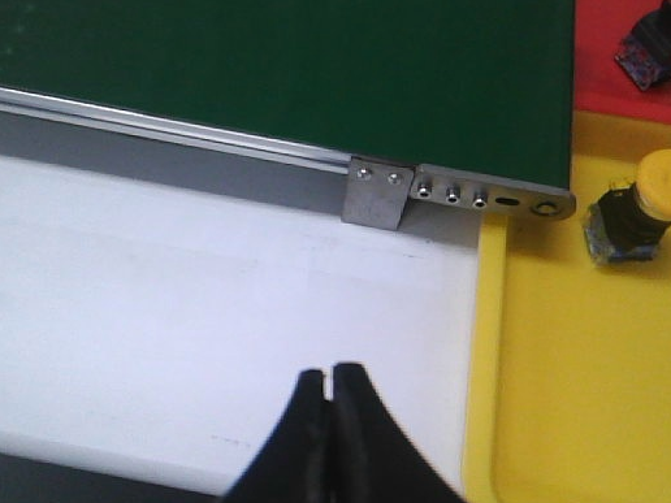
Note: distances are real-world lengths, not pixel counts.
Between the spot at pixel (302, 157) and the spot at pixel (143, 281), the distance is 12 cm.
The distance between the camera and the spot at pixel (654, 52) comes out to 40 cm.
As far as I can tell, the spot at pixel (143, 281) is 36 cm from the camera.
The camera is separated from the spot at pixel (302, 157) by 32 cm.
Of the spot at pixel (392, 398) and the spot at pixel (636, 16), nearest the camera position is the spot at pixel (392, 398).
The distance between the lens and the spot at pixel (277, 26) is 35 cm.
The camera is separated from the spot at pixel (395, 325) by 36 cm.
